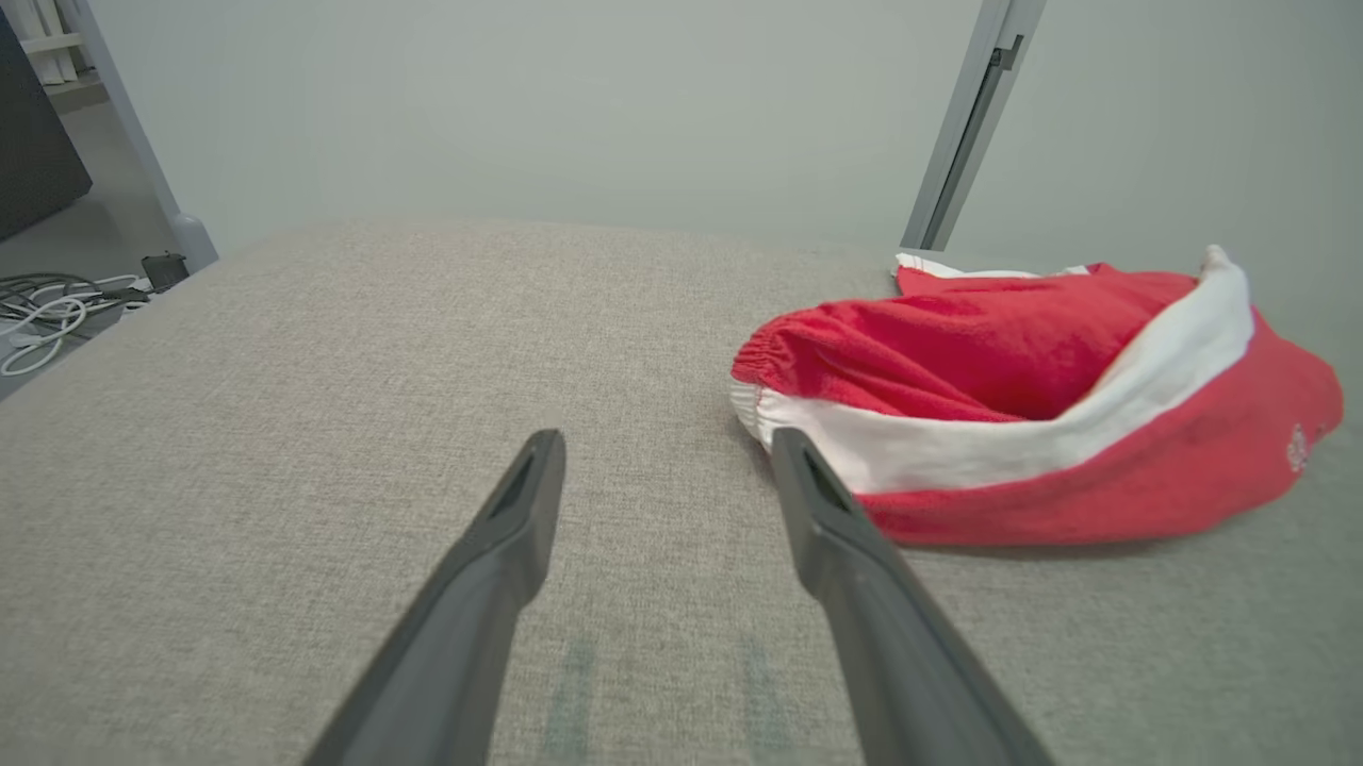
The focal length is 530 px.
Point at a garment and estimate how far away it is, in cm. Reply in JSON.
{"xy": [1162, 400], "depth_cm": 15.1}
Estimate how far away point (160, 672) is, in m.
0.134
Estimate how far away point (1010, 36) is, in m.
0.518
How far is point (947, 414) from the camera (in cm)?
16.7
